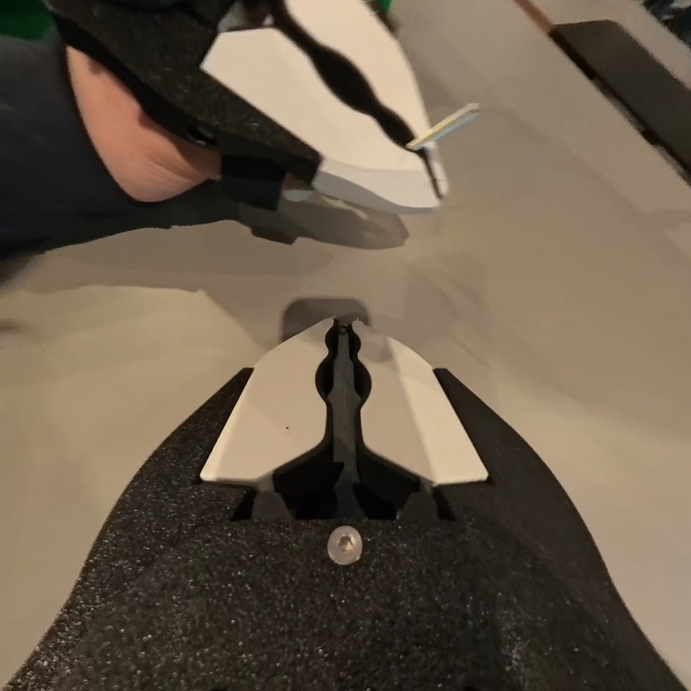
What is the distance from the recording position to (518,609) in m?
0.04

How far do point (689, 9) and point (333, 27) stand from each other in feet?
9.22

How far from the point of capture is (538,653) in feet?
0.12

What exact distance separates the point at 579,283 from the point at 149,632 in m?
0.25

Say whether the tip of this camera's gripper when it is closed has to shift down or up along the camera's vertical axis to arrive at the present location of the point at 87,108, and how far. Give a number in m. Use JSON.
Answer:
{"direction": "up", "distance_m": 0.079}

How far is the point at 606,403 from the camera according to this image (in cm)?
16.6

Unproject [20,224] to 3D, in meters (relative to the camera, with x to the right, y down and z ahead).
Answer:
(-0.153, -0.057, 0.137)

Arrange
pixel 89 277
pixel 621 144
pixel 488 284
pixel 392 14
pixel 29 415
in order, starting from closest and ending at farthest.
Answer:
pixel 29 415 → pixel 89 277 → pixel 488 284 → pixel 621 144 → pixel 392 14

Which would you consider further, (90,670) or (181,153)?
(181,153)

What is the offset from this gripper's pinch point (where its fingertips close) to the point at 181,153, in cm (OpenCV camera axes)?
(-6.4, -6.5, -3.0)

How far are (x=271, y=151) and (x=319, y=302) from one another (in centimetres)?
8.2

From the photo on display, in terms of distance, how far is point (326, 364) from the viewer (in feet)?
0.32

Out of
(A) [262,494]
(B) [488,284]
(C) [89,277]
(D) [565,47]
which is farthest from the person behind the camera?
(D) [565,47]

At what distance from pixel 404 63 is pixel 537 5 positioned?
1.272 feet

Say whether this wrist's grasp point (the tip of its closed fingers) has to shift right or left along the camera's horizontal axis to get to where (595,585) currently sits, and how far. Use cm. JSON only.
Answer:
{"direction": "right", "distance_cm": 4.0}

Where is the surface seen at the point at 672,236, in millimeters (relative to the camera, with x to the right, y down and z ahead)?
(249, -82, 220)

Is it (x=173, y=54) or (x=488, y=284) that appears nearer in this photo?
(x=173, y=54)

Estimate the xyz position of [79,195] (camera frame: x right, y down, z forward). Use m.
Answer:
(-0.122, -0.068, 0.133)

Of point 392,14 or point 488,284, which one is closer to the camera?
point 488,284

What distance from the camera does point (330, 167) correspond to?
3.88 inches

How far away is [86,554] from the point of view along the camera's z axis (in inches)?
4.48

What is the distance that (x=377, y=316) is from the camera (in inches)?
6.54

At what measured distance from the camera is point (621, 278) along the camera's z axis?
0.656 ft

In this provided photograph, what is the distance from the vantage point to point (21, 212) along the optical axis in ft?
0.43

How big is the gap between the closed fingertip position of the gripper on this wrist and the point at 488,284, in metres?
0.10

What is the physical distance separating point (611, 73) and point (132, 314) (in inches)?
18.61

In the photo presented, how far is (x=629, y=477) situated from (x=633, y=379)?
5.8 cm
